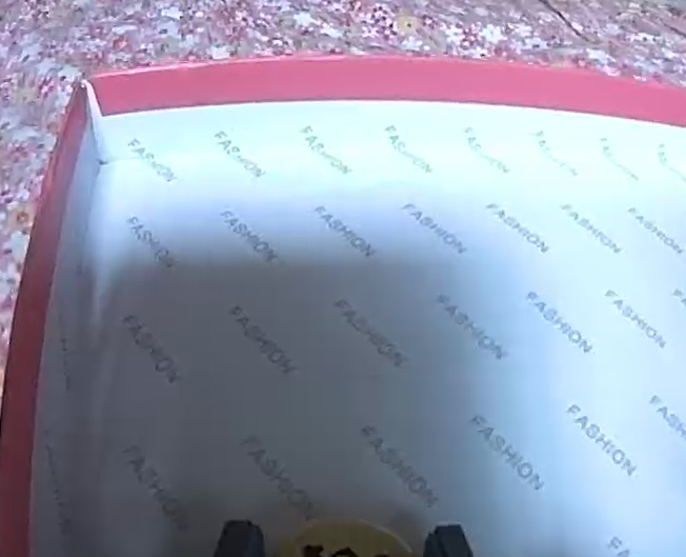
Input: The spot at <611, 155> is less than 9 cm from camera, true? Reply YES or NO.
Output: NO
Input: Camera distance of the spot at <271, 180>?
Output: 19.6 cm
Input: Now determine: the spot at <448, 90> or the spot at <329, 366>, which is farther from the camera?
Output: the spot at <448, 90>
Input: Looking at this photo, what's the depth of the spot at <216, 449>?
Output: 13.7 cm
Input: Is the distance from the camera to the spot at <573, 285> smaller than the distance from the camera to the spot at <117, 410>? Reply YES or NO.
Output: NO
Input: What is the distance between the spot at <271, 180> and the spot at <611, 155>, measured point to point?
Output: 12.3 cm
